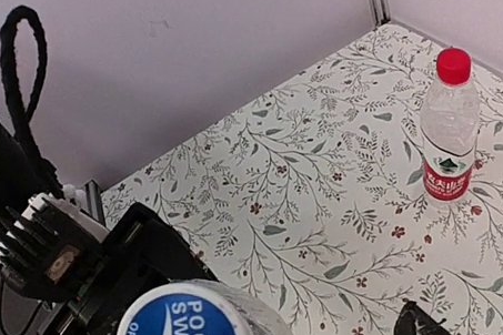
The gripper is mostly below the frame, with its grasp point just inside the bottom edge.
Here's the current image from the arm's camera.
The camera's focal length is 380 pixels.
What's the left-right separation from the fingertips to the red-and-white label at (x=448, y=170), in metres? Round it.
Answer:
right: 0.20 m
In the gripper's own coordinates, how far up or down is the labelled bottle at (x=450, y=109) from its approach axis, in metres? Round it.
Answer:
down: 0.03 m
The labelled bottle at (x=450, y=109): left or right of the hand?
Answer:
right
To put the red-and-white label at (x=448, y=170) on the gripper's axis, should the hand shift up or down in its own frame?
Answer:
down
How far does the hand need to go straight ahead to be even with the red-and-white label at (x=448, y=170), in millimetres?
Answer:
approximately 253 mm
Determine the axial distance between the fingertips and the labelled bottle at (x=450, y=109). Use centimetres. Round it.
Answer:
approximately 24 cm
